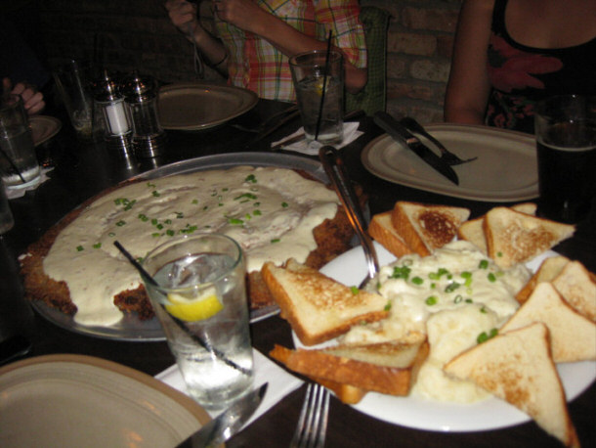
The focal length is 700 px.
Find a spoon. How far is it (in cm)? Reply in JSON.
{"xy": [350, 205], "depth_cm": 78.2}
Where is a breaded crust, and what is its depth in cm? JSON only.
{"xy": [140, 299], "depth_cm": 71.9}
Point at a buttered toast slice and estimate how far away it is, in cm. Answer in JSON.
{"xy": [360, 366], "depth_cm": 56.6}
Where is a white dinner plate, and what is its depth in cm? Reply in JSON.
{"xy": [475, 176], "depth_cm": 89.5}
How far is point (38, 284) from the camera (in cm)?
77.1
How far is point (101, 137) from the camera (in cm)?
118.3
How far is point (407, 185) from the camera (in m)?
0.859
